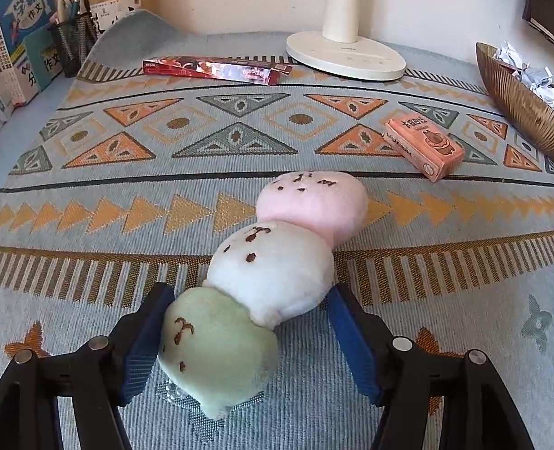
When the patterned mat at x=71, y=285 and the flat red box at x=217, y=68 are compared by distance to the camera, the closer is the patterned mat.
When the orange box at x=424, y=146 and point x=209, y=110 are compared by distance to the camera, the closer is the orange box at x=424, y=146.
When point x=413, y=115 and point x=358, y=87 are compared by distance to the camera, the closer is point x=413, y=115.
When point x=314, y=191 and the pen cup at x=73, y=39 are compared by distance to the camera, the closer is point x=314, y=191.
